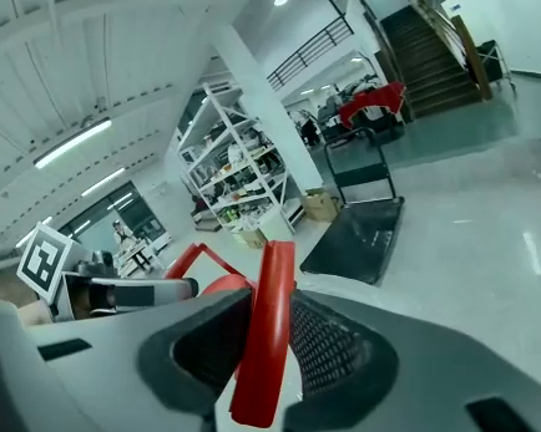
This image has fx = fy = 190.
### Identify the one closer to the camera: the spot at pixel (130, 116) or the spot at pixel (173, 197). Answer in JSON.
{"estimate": "spot at pixel (130, 116)"}

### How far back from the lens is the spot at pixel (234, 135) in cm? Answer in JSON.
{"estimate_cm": 189}

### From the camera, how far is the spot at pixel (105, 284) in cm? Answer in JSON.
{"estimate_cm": 15}

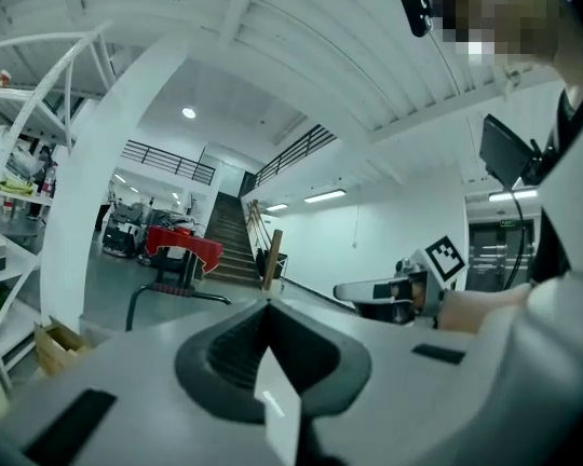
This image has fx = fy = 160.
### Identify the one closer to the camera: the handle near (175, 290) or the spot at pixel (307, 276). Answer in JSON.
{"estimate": "handle near (175, 290)"}

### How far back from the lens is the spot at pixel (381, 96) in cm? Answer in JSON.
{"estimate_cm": 133}

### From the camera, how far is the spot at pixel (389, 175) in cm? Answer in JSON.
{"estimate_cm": 281}

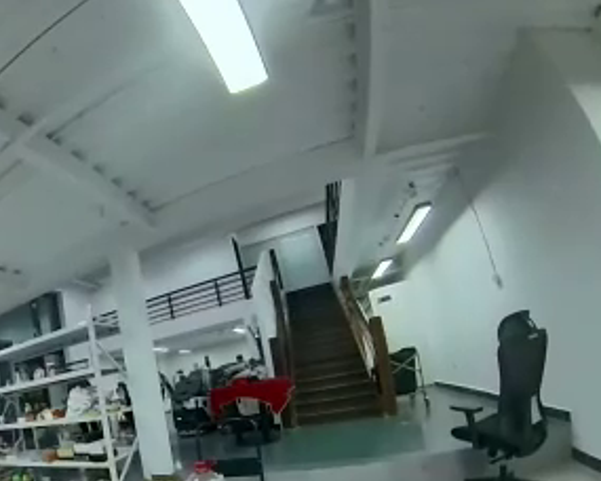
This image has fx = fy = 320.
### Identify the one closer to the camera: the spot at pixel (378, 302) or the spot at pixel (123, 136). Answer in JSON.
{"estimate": "spot at pixel (123, 136)"}

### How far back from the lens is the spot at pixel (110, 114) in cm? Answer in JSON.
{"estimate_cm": 185}

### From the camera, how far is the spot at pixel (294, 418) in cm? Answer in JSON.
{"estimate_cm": 409}

